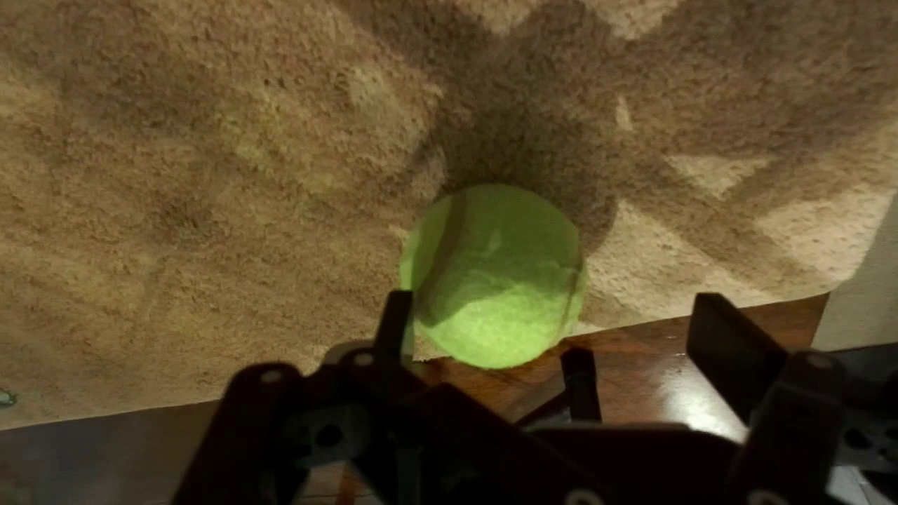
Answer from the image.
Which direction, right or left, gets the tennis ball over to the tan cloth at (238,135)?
left

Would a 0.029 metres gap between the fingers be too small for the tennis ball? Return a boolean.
true

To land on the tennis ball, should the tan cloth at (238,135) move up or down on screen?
down

